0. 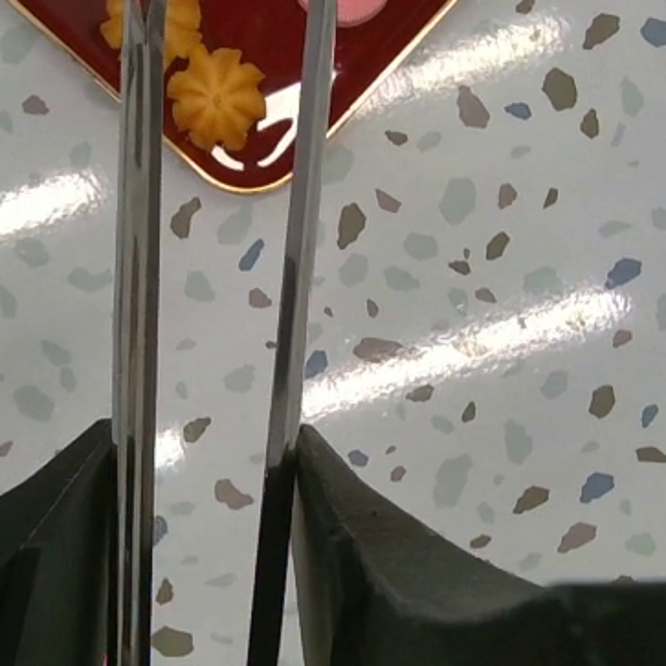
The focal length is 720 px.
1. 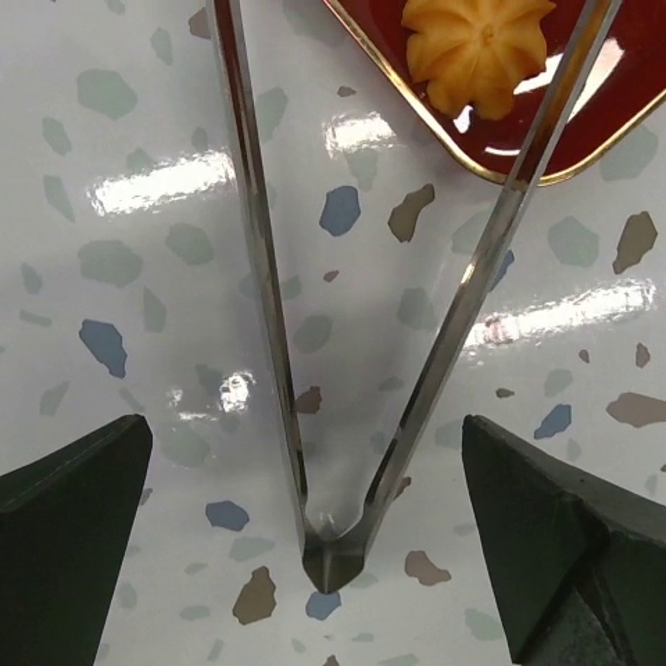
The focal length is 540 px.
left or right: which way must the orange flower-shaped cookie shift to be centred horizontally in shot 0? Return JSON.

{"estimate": "right"}

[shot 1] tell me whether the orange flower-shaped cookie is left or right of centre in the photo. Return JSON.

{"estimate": "right"}

